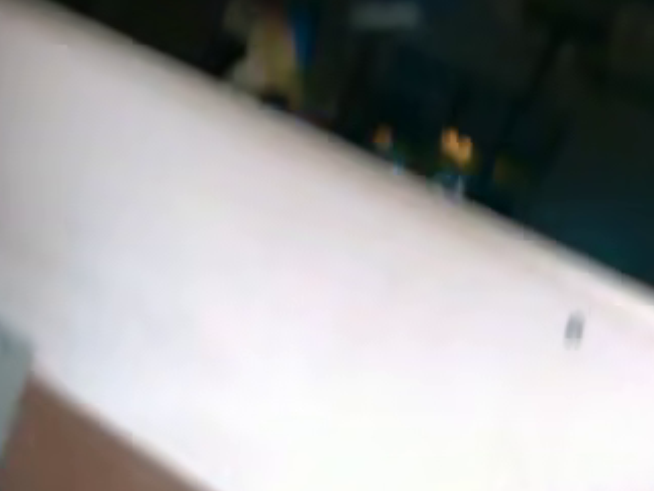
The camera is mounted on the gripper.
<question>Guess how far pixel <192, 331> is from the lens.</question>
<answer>Estimated at 28 inches.</answer>
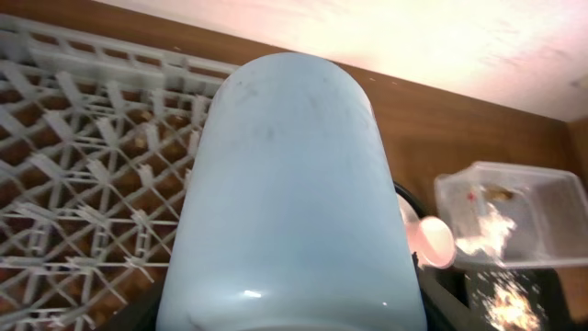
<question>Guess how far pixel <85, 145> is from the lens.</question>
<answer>Estimated at 16 inches.</answer>
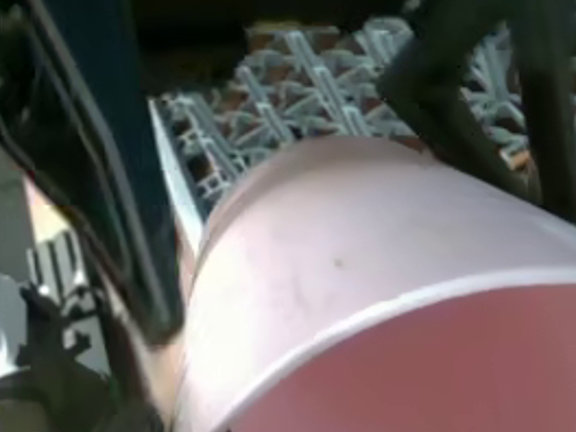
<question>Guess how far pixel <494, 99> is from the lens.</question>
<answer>Estimated at 23 inches.</answer>
